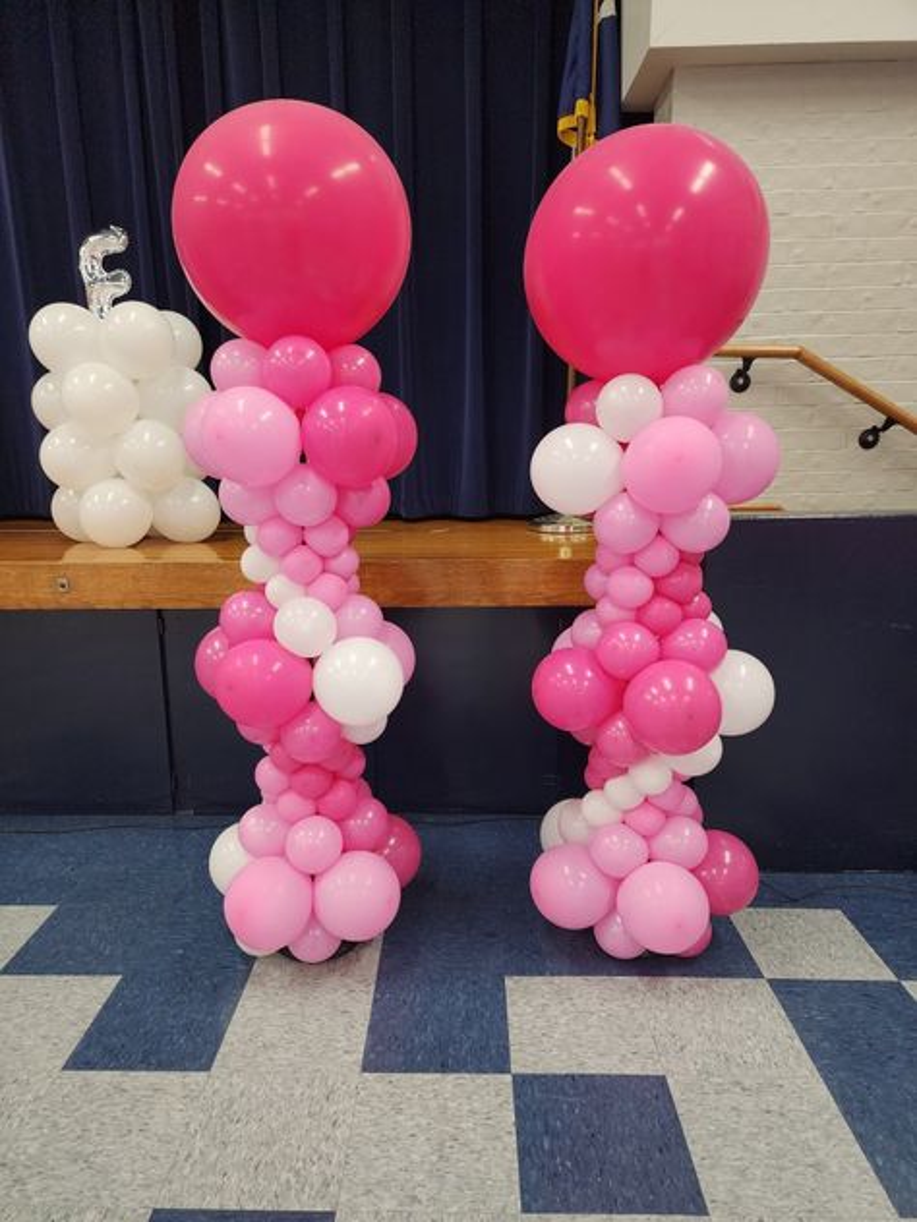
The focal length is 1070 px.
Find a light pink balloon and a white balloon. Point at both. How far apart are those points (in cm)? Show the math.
Light pink balloon: at (672, 465), depth ≈ 248.2 cm
White balloon: at (577, 468), depth ≈ 258.6 cm
Offset across the image ≈ 20.8 cm
Depth offset = 258.6 - 248.2 = 10.4 cm
Straight-line distance = √(offset across the image² + depth offset²) = √(20.8² + 10.4²) = 23.3 cm
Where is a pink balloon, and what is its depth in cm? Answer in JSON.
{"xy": [647, 252], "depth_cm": 244.9}
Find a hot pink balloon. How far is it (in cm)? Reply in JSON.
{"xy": [291, 223], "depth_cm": 243.7}
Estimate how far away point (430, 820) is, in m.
3.75
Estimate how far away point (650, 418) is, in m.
2.60
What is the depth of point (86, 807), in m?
3.80
